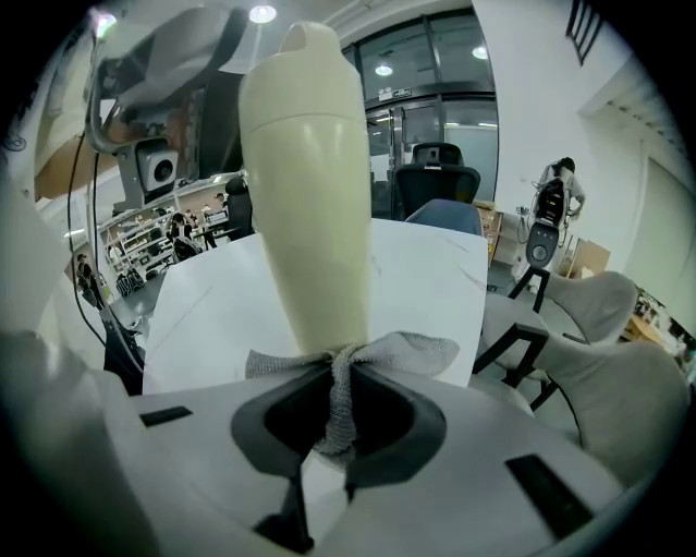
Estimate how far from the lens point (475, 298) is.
185 millimetres from the camera.
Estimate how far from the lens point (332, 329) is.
109 millimetres from the camera.
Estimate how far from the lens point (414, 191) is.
939 millimetres from the camera.
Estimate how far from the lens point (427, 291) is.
208 millimetres from the camera.
